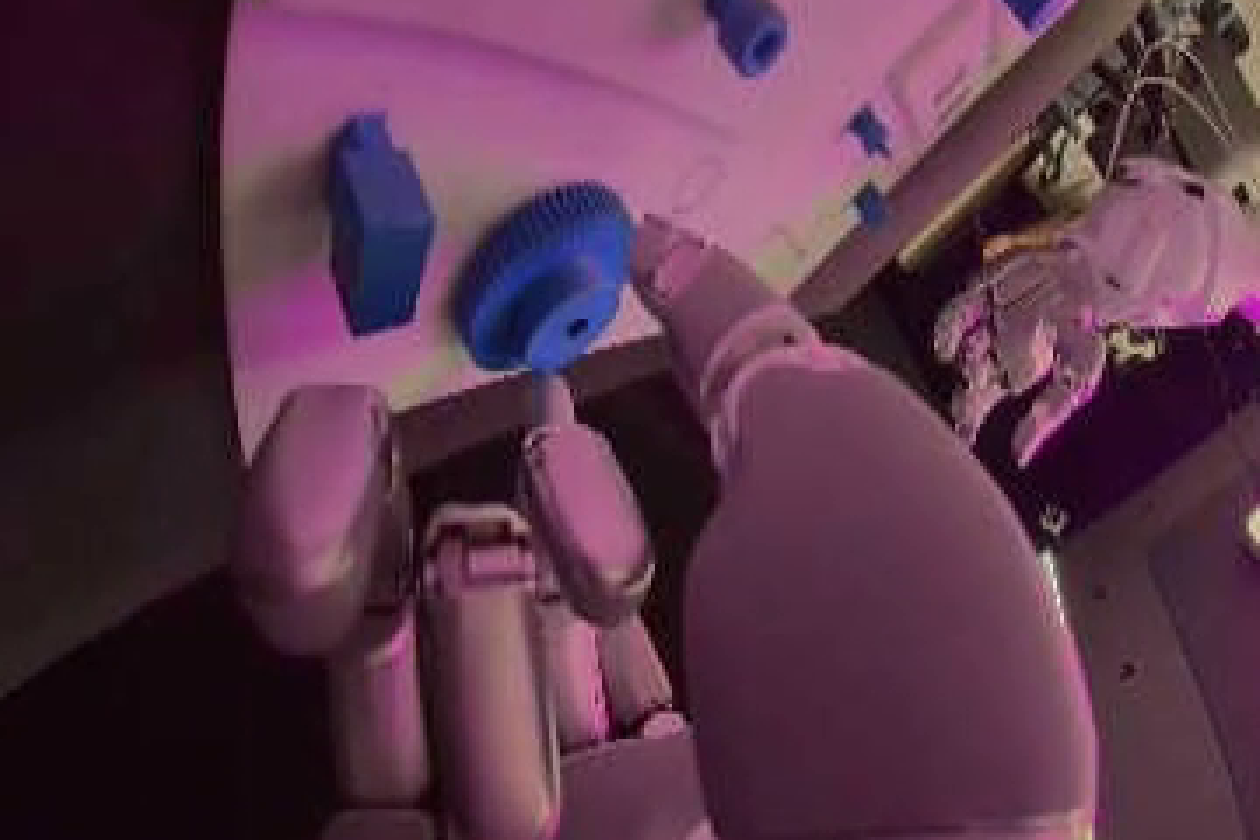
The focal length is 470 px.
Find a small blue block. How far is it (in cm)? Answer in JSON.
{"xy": [379, 215], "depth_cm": 5.7}
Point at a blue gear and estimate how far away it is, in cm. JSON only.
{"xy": [544, 271], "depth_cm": 12.0}
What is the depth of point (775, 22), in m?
0.07
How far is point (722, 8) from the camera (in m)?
0.08
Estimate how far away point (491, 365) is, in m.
0.14
